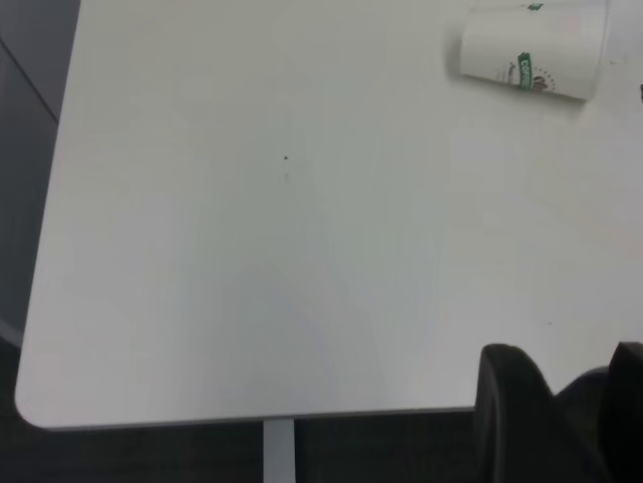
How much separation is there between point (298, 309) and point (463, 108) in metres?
0.248

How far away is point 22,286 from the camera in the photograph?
96.4 cm

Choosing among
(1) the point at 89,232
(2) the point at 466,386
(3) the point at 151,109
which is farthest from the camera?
(3) the point at 151,109

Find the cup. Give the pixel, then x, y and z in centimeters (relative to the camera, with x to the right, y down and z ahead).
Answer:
(532, 49), at (18.0, -16.4, 53.0)

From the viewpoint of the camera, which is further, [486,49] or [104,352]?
[486,49]

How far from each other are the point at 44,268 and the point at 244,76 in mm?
256

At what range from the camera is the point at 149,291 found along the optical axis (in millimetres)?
517

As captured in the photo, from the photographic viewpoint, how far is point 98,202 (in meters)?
0.558

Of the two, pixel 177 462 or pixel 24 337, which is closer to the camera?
pixel 24 337

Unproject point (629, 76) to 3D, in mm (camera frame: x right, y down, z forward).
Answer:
(288, -154, 581)

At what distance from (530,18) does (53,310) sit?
1.495 feet

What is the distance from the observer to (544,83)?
0.550 metres

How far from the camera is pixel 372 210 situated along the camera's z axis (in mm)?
537

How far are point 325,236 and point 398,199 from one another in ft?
0.240

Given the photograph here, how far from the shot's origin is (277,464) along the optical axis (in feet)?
4.085

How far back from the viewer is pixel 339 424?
128.7cm

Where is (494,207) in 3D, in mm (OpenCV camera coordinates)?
(149, -29, 531)

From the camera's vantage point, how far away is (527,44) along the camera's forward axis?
52.7 centimetres
